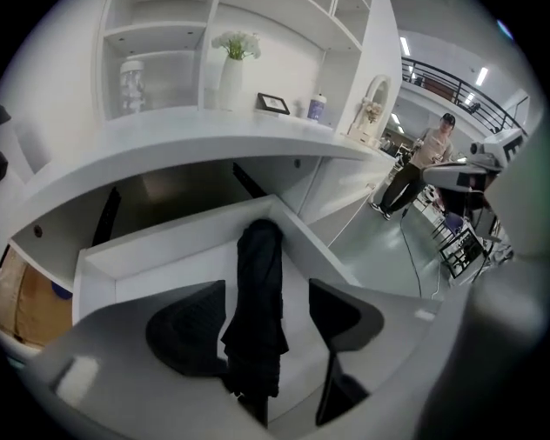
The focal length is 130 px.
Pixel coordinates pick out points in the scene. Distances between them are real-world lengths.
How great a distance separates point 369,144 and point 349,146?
1305 mm

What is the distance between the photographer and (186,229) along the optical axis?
17.2 centimetres

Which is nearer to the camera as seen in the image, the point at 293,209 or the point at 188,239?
the point at 188,239

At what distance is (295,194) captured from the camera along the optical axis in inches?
9.14

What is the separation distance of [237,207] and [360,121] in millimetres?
1534

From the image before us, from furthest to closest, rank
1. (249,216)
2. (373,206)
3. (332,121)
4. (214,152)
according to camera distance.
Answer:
1. (373,206)
2. (332,121)
3. (249,216)
4. (214,152)

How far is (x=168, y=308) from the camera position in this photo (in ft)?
0.132

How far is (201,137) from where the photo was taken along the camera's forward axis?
62mm

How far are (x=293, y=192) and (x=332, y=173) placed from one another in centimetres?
7.5

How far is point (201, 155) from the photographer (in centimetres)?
6.8

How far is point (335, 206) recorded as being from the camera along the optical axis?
11.98 inches

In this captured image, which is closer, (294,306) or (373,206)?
(294,306)

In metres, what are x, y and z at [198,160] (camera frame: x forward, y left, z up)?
(0.068, 0.046, 0.036)

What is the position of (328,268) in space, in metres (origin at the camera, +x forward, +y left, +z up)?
(0.171, -0.075, -0.068)

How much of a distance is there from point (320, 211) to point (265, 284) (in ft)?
0.615

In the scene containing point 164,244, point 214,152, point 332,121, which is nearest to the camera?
point 214,152

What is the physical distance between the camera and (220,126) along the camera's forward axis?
0.299ft

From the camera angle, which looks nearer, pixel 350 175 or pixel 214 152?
pixel 214 152

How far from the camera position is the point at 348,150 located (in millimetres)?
162

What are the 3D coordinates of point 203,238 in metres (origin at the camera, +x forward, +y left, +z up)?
(0.203, 0.121, -0.032)

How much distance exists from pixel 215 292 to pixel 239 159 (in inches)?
15.99

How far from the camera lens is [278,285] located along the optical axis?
0.522ft

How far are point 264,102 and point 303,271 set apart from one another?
69.0 centimetres
